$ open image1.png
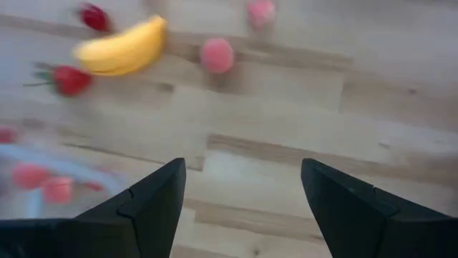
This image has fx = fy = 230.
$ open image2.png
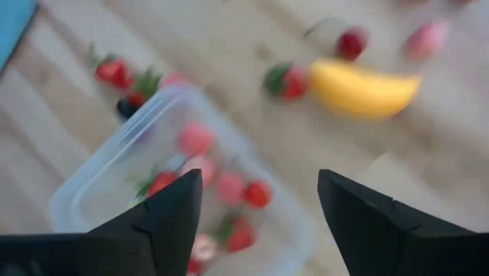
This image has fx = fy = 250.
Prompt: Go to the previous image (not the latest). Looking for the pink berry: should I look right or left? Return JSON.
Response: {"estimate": "left"}

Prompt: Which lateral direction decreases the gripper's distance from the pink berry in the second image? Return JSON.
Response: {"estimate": "right"}

